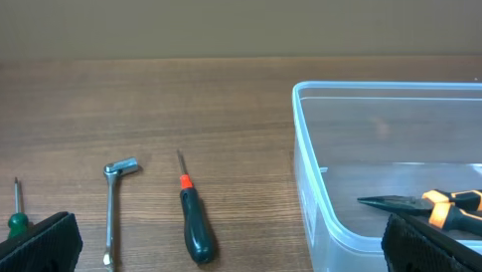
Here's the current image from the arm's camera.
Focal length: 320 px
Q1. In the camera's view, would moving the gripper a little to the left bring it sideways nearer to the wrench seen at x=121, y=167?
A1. yes

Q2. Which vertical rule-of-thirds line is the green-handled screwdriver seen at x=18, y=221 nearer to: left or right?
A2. left

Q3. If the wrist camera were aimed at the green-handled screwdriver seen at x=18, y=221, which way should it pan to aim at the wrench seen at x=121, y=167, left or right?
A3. right

